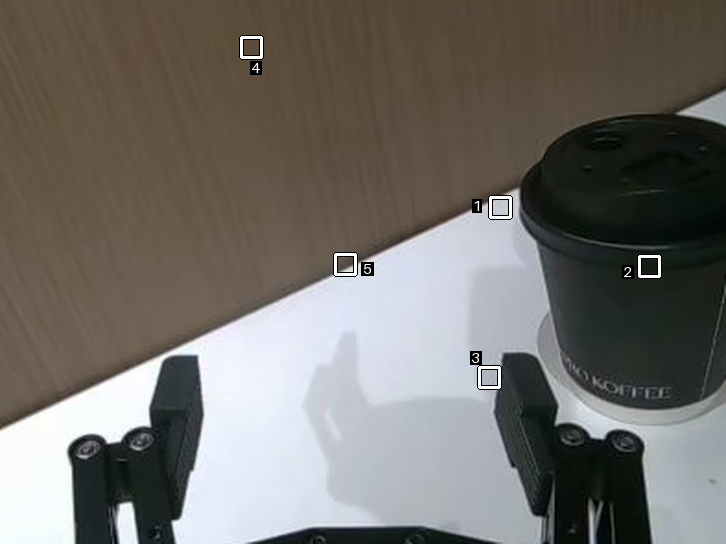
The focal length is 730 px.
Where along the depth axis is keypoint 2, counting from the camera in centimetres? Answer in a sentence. In this image, the depth of keypoint 2 is roughly 22.6 cm.
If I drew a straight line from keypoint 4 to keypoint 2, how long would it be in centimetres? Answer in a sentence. Measured in 3D, the distance from keypoint 4 to keypoint 2 is 22.4 cm.
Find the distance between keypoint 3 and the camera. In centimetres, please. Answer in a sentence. Seen from the camera, keypoint 3 lies at a depth of 34.7 cm.
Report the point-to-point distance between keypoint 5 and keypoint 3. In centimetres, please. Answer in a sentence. Keypoint 3 lies at a distance from keypoint 5 of about 13.4 cm.
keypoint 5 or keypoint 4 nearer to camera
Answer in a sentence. In this photo, of keypoint 5 and keypoint 4, the one closer to the camera is keypoint 4.
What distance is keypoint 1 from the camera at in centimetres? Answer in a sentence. The distance between the lens and keypoint 1 is 47.6 cm.
